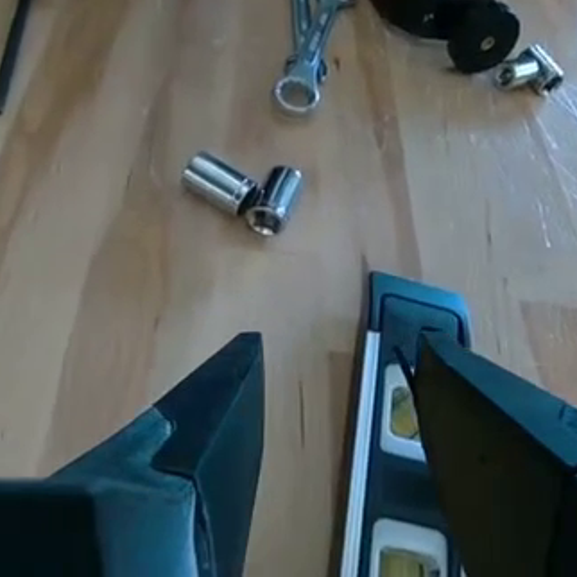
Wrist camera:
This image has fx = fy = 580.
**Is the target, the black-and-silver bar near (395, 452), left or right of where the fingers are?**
right

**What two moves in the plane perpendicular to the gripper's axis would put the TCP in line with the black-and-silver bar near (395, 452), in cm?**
right 2.3, down 6.6

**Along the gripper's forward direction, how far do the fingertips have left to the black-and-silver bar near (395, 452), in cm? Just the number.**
5.4

